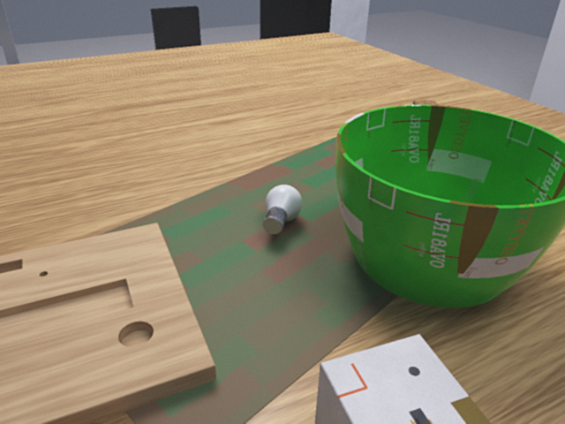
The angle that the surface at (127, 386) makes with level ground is 0 degrees.
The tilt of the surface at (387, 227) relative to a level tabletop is 81 degrees.
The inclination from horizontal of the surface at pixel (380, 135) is 84 degrees.
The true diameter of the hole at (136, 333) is 2 centimetres.
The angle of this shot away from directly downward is 58 degrees.
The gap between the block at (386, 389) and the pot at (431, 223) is 7 centimetres.
